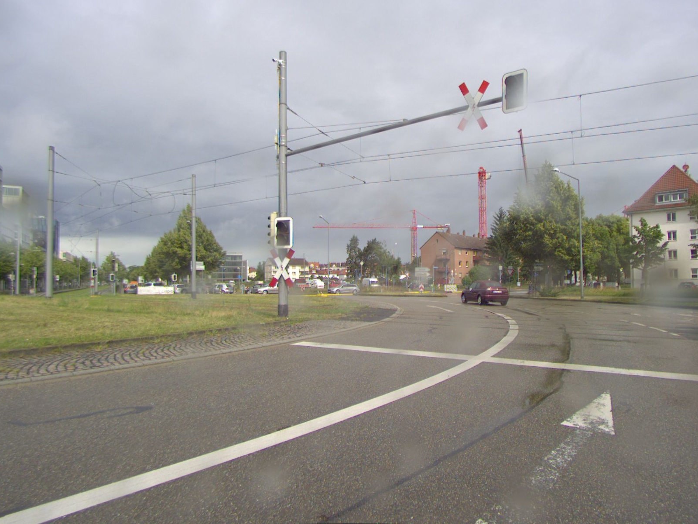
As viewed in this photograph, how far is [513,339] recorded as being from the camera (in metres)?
10.2

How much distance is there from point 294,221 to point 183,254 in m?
66.7

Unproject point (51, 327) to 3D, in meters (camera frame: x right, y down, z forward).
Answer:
(-6.74, 1.43, 9.85)

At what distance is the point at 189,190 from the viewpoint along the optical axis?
31340 mm

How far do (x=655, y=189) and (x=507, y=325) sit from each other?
223ft

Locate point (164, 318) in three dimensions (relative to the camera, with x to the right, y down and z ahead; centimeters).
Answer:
(-532, 158, 1247)

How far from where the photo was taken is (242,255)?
1384 cm

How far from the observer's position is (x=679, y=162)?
226ft

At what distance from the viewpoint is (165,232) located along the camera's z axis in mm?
73915

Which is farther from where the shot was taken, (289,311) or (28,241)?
(28,241)

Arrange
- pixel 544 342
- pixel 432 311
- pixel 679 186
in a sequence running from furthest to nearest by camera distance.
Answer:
1. pixel 679 186
2. pixel 432 311
3. pixel 544 342

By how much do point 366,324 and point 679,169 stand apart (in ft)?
244

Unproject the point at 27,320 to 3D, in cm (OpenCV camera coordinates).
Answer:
(-887, 155, 1198)

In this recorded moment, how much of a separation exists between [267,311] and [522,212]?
29.2 metres

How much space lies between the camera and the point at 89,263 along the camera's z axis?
54.0 m

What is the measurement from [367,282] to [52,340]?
198 feet

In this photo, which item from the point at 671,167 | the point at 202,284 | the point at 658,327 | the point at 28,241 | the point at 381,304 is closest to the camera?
the point at 658,327

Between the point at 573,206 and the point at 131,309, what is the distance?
37.2 m

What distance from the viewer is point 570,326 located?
12.3 m

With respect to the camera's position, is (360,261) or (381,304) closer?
(381,304)

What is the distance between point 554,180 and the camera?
38.8 m

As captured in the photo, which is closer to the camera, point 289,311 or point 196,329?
point 196,329

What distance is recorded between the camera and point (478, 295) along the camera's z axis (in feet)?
82.3
